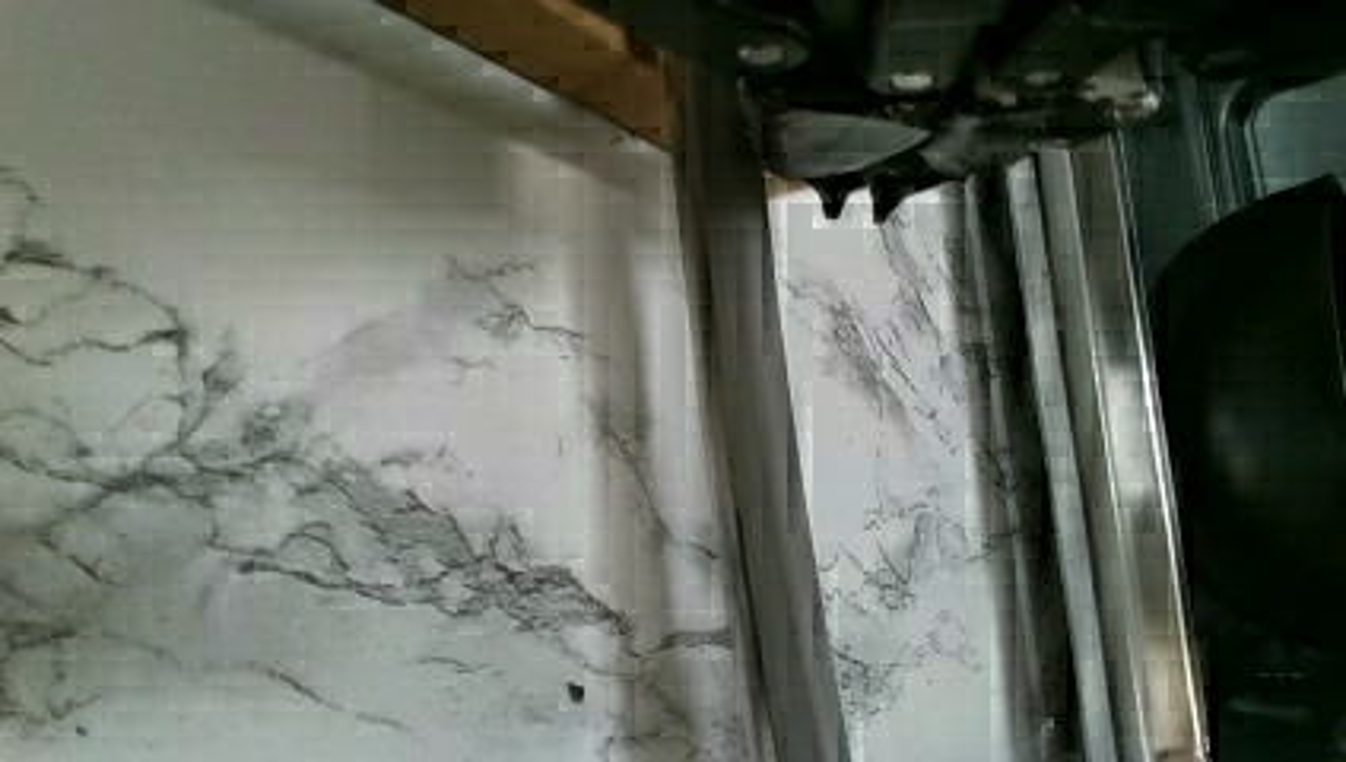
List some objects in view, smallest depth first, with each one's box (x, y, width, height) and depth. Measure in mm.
- brown wooden board: [381, 0, 292, 149]; 177 mm
- gray metal bar: [1013, 143, 193, 619]; 313 mm
- gray metal bar: [1006, 159, 111, 603]; 321 mm
- gray metal bar: [962, 175, 108, 587]; 324 mm

